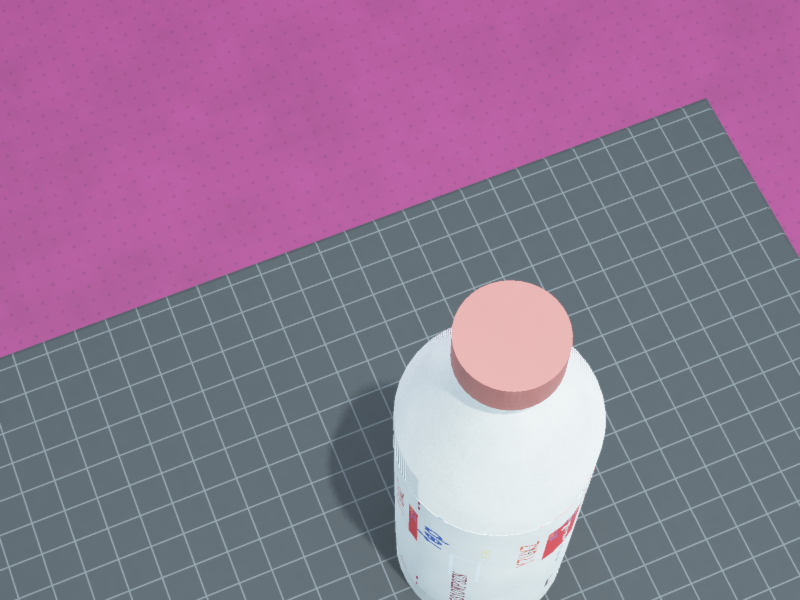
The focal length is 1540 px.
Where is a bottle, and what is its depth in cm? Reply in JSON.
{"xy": [494, 448], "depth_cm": 40.2}
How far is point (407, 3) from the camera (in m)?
1.42
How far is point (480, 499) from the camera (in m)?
0.42
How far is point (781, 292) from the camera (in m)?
0.59
